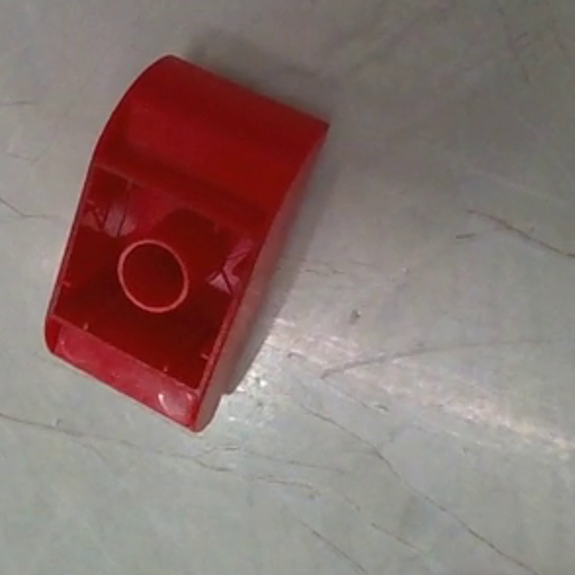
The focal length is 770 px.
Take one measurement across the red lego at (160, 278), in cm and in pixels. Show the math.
Physical span: about 5.8 cm
Edge pixels: (120, 390), (231, 83)
Span in pixels = sqrt((231 - 120)^2 + (390 - 83)^2) = 326 px
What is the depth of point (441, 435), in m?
0.141
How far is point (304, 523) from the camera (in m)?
0.155
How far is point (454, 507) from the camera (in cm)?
14.3
